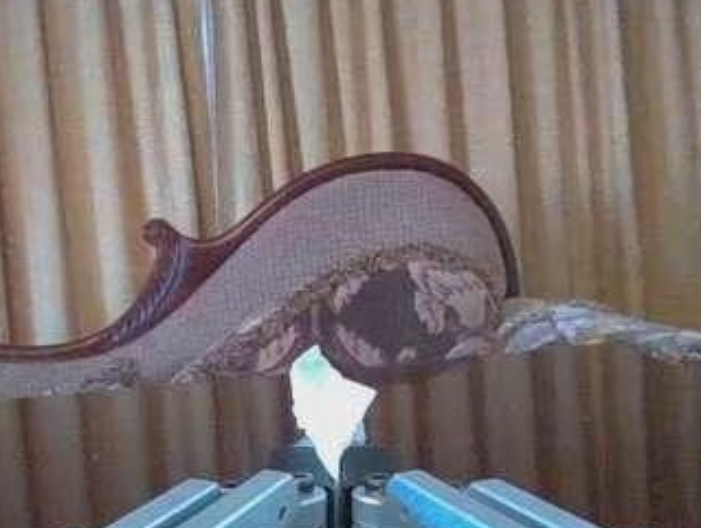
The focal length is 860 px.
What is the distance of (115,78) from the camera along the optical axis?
240.0cm

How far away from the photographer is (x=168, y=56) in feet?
7.86

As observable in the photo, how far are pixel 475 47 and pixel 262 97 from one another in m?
0.65

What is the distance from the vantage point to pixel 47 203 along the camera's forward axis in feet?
7.81

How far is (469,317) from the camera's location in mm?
1717

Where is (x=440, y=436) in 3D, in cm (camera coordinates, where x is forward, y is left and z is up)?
(55.8, -5.7, -11.1)

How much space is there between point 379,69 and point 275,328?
1.10m

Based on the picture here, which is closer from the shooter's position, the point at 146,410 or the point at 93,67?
the point at 146,410

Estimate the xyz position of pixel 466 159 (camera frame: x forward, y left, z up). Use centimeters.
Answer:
(258.1, -34.1, 31.0)

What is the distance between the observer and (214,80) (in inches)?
95.16

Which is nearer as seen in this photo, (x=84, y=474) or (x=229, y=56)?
(x=84, y=474)

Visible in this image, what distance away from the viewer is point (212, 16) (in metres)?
2.41

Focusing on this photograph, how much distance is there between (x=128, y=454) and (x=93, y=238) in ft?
6.43

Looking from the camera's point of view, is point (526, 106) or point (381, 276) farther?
point (526, 106)

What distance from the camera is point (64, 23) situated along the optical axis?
2.37 m

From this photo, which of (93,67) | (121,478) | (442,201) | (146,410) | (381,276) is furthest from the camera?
(93,67)

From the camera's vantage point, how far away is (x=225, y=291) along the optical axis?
6.282 ft

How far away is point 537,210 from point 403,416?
2085 millimetres

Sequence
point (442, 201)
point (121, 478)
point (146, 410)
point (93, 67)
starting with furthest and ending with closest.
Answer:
point (93, 67) > point (442, 201) > point (146, 410) > point (121, 478)

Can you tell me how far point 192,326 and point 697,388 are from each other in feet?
4.62

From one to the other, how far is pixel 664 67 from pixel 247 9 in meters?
1.26

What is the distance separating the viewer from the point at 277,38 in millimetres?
2475

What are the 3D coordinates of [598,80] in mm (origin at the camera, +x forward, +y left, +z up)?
(2617, -735, 548)
